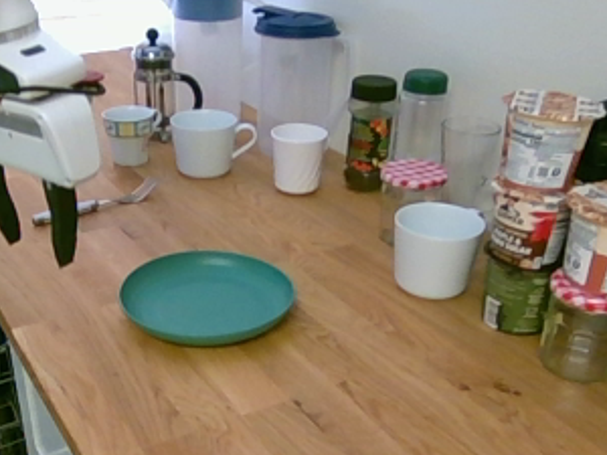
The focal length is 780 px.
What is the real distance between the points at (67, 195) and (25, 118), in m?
0.079
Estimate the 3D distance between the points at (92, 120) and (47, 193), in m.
0.087
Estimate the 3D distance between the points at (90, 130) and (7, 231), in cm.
18.7
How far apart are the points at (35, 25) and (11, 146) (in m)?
0.107
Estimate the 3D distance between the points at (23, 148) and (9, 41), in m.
0.091
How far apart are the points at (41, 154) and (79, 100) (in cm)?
6.0
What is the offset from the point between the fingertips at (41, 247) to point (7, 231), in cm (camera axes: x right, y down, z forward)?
-3.8, -1.8, 1.1
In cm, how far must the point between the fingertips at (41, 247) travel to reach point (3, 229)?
4.8
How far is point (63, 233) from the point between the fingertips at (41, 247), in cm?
6.2
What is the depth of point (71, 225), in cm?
74.4
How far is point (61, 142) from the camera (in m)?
0.649
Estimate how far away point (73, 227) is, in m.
0.748
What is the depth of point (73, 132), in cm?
65.5
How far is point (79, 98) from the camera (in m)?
0.657
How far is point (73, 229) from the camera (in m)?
0.749
